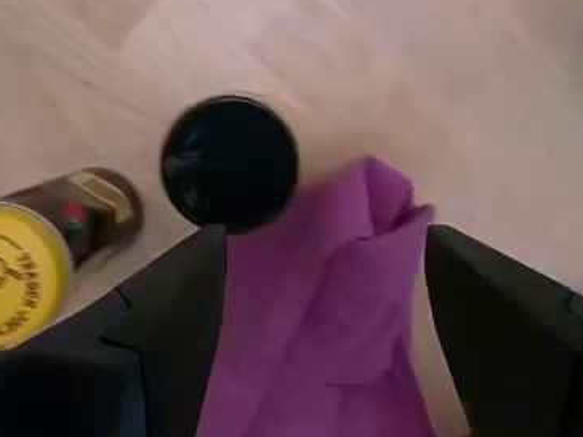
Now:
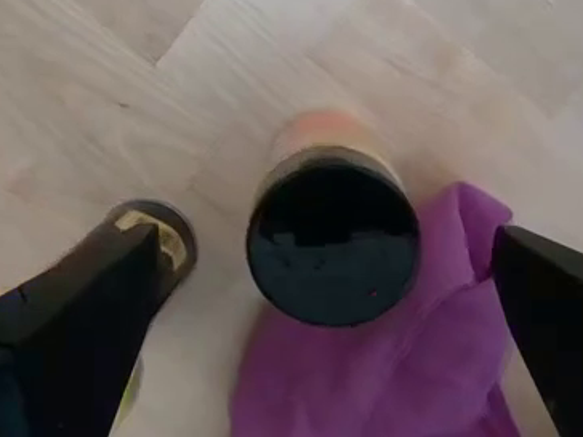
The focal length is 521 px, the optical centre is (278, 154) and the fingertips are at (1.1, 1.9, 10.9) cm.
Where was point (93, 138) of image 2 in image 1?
[57, 111]
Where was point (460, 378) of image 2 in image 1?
[363, 324]
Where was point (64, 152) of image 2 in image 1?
[31, 123]
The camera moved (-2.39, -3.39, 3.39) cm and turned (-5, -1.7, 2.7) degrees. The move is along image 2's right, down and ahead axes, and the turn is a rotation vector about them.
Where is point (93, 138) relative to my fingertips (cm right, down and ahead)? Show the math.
In image 1: (57, 111)
Lens distortion: small
Without the rotation = (57, 111) rotated by (5, 1.7, -2.7) degrees = (70, 76)
Disparity in y = 76 - 138 = -62 px
Pixels from centre = 76 - 154 = -78 px
Depth = (focal length · move down - pixels from centre · move ahead) / disparity = (521 · (-3.39) - (-78) · 3.39) / (-62) = (-1766.19 - (-264.42)) / (-62) = -1501.77 / (-62) = 24.2 cm
Right of the camera = (x - centre x) · depth / focal length = (93 - 278) · 24.2 / 521 = -8.6 cm
Down from the camera = (y - centre y) · depth / focal length = (138 - 154) · 24.2 / 521 = -0.7 cm
From the fingertips = (right, down, depth) - fingertips = (-8.6, -0.7, 24.2) - (1.1, 1.9, 10.9) = (-9.7, -2.6, 13.3) cm
Would closing now pinch that exact spot? no
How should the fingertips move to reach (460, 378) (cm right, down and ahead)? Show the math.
In image 1: (363, 324)
Lens distortion: small
Without the rotation = (363, 324) rotated by (5, 1.7, -2.7) degrees = (383, 271)
Disparity in y = 271 - 378 = -107 px
Pixels from centre = 271 - 154 = 117 px
Depth = (focal length · move down - pixels from centre · move ahead) / disparity = (521 · (-3.39) - 117 · 3.39) / (-107) = (-1766.19 - 396.63) / (-107) = -2162.82 / (-107) = 20.2 cm
Right of the camera = (x - centre x) · depth / focal length = (460 - 278) · 20.2 / 521 = 7.1 cm
Down from the camera = (y - centre y) · depth / focal length = (378 - 154) · 20.2 / 521 = 8.7 cm
From the fingertips = (right, down, depth) - fingertips = (7.1, 8.7, 20.2) - (1.1, 1.9, 10.9) = (6.0, 6.8, 9.3) cm
Would closing now pinch that exact spot? no
